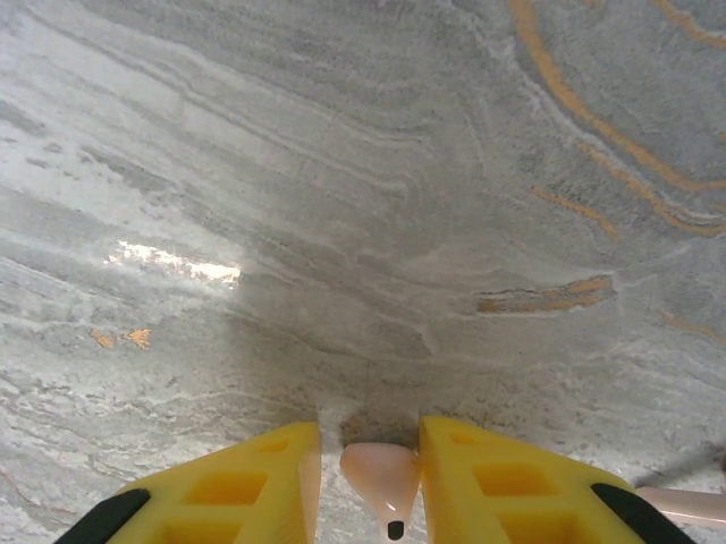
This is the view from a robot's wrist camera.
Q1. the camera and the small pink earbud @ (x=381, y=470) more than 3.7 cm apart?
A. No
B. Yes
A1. B

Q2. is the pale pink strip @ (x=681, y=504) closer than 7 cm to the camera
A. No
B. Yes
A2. A

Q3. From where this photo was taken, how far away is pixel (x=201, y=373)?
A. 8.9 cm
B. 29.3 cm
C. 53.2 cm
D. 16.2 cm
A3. A

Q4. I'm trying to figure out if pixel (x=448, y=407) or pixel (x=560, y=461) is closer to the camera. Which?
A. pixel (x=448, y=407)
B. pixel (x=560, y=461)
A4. B

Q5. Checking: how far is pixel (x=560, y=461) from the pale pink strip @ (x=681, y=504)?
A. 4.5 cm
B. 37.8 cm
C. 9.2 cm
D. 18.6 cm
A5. A

